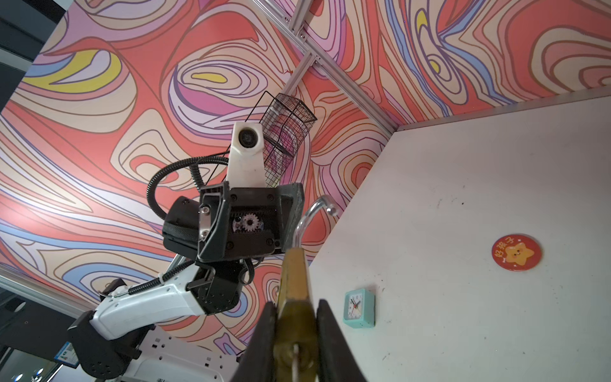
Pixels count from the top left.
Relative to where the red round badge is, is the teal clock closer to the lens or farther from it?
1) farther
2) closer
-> 1
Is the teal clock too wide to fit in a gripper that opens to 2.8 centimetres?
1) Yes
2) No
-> 1
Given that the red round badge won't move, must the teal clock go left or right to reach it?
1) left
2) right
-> 2
